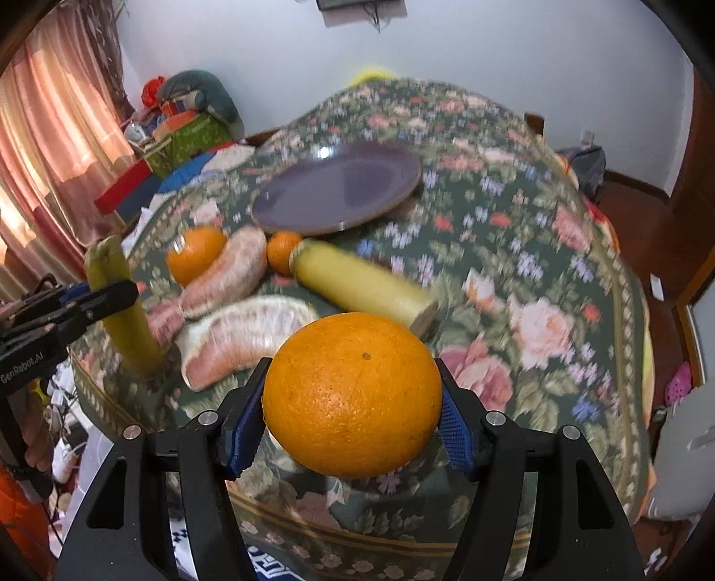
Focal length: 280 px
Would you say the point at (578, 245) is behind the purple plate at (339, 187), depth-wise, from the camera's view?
no
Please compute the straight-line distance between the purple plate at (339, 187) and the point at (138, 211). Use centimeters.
approx. 106.3 centimeters
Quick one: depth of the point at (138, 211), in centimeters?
approx. 86.7 centimeters
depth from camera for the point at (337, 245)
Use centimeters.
approx. 23.6 centimeters
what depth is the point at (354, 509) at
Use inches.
approx. 4.3 inches
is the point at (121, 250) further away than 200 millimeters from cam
no
